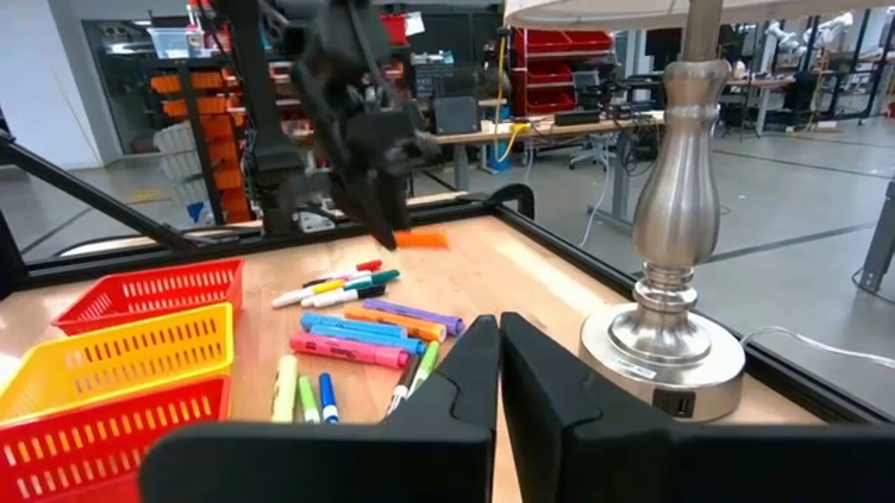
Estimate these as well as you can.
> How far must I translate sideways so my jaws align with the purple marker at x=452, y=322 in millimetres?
left: 10
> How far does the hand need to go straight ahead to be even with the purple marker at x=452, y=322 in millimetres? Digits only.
314
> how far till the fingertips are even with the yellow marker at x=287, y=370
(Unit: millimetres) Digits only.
233
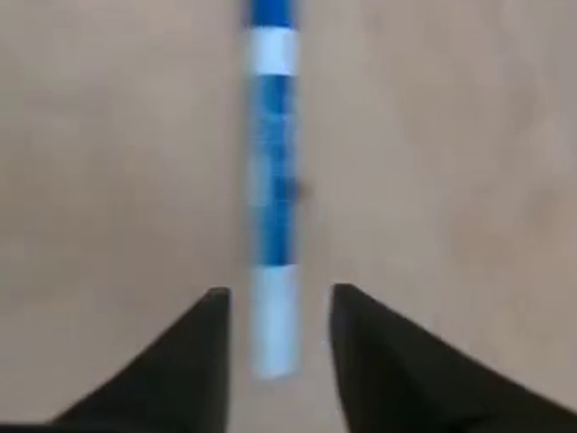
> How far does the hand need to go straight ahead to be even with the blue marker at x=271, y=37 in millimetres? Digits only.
54
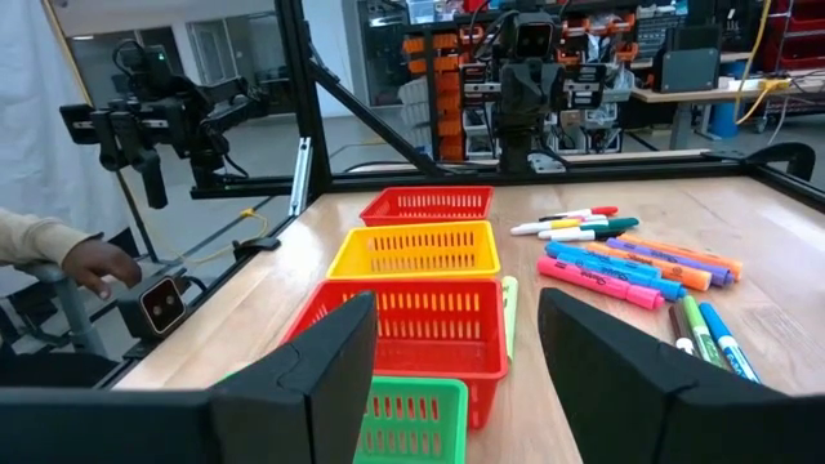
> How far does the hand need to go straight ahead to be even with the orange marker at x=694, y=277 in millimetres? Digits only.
253
